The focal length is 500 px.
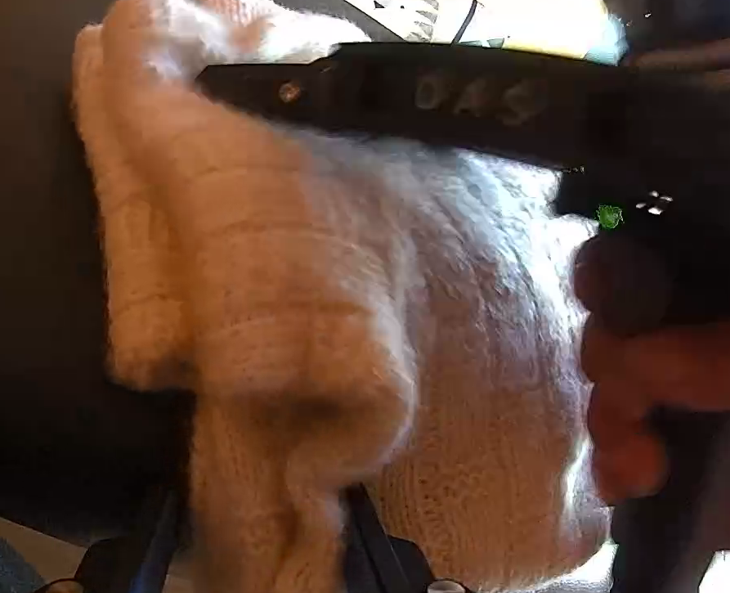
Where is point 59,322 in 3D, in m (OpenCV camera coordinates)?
(-0.090, 0.006, 0.129)

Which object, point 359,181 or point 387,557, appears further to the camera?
point 359,181

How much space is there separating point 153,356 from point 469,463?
0.086 meters

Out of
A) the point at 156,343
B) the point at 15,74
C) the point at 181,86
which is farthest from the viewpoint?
the point at 15,74

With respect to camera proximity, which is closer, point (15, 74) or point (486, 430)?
point (486, 430)

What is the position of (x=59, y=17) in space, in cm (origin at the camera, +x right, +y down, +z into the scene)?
(-15.5, -16.3, 21.0)

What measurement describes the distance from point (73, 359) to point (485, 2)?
3.769 ft

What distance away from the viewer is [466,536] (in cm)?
12.2

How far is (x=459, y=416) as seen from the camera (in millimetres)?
131

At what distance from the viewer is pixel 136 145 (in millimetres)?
124

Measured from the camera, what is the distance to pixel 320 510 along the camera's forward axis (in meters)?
0.099

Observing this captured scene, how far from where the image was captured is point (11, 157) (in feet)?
0.484

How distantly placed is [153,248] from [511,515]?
0.390ft

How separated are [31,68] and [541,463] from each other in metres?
0.256

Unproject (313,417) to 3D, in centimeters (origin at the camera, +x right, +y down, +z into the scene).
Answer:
(-1.0, 2.5, 10.2)

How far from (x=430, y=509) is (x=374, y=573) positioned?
0.044m

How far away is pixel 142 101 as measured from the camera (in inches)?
5.03

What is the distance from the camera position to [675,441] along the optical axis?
10.6 centimetres

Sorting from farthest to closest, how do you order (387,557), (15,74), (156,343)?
(15,74) > (156,343) > (387,557)

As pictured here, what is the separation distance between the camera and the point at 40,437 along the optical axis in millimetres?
109

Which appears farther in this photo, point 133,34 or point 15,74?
point 15,74

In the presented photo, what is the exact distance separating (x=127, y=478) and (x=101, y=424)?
0.056 feet

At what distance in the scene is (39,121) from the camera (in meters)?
0.164
